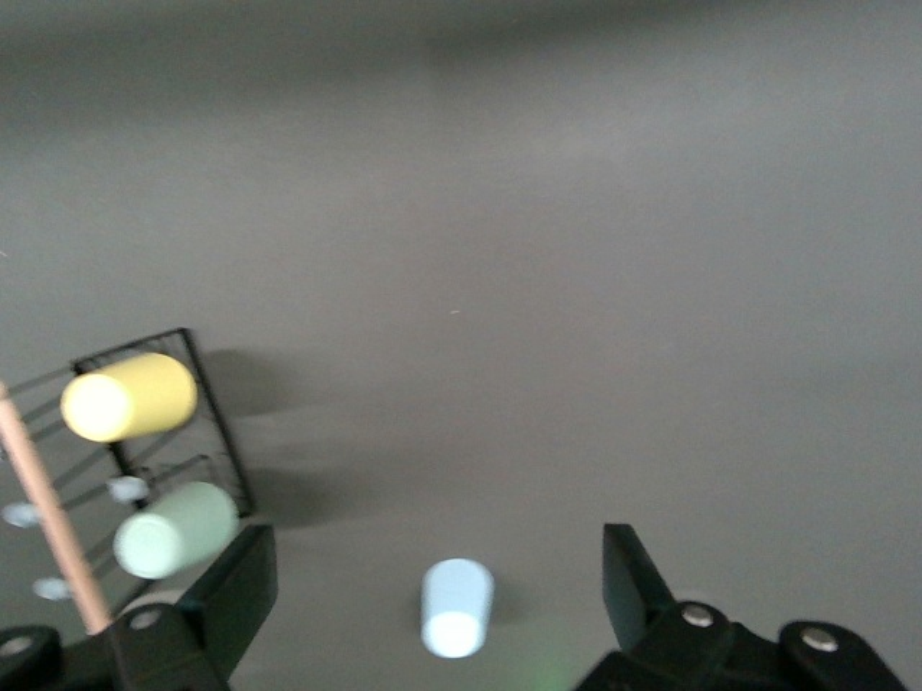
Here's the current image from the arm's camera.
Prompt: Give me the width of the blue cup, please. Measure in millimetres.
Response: 79mm.

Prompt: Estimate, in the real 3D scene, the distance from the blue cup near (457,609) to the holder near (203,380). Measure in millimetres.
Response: 365mm.

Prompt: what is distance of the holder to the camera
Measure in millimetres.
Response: 607mm.

